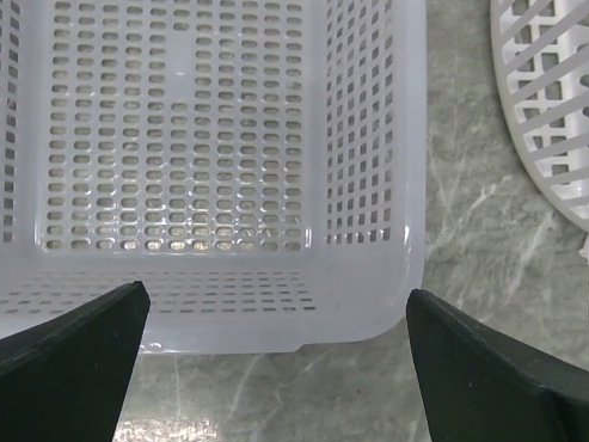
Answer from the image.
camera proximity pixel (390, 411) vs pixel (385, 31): Pixel (385, 31).
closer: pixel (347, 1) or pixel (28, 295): Pixel (28, 295).
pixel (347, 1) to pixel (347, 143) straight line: 9.5cm.
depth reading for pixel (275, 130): 33.6cm.
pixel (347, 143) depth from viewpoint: 29.9cm.
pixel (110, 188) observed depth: 32.1cm.
